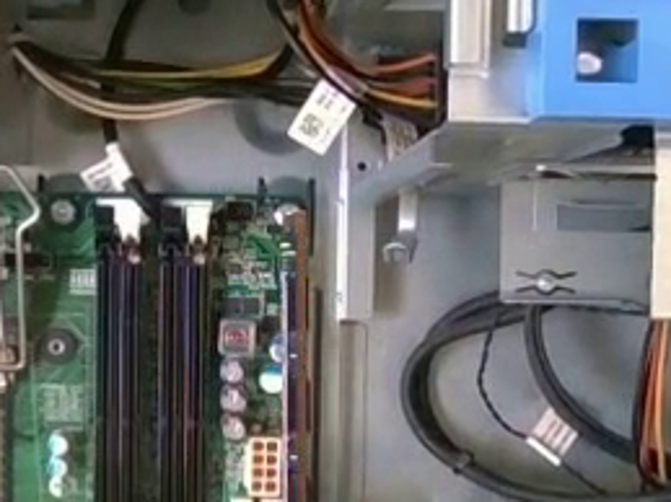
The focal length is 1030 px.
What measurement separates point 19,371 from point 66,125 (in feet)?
0.27

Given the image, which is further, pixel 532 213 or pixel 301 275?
pixel 301 275

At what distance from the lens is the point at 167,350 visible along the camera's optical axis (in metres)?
0.32

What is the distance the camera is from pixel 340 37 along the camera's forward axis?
307mm

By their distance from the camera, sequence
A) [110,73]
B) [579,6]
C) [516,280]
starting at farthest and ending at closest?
1. [110,73]
2. [516,280]
3. [579,6]

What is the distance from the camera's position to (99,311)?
0.32 metres

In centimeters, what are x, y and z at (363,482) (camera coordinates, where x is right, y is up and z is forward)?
(0.9, -7.9, 34.5)

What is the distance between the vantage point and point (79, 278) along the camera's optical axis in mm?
322

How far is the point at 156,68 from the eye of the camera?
32.7 cm

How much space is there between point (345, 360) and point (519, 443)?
0.07m

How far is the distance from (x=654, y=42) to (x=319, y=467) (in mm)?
200

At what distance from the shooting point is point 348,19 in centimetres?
29.0

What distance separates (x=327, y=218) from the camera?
1.114 ft

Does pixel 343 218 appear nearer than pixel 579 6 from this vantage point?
No

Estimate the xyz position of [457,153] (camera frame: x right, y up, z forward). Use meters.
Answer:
(0.023, 0.019, 0.204)

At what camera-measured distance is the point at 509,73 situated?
18.9cm

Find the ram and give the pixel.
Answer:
[296, 441]

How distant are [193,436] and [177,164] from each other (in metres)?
0.09
